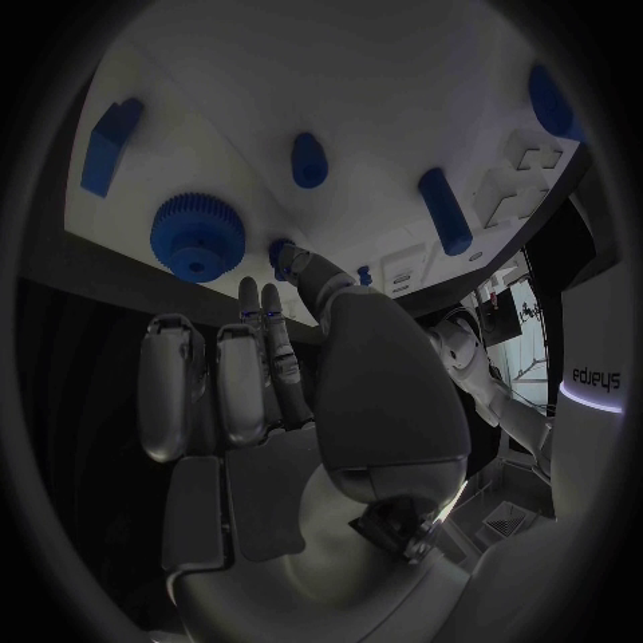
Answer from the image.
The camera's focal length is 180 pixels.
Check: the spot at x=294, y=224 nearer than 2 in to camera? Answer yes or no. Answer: no
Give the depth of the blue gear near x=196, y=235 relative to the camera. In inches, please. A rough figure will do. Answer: 3 in
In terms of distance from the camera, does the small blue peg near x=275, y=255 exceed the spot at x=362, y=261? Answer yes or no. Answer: no
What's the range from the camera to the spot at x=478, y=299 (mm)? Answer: 1265 mm
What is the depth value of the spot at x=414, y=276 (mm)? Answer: 225 mm
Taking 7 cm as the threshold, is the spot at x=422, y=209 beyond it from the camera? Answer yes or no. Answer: yes
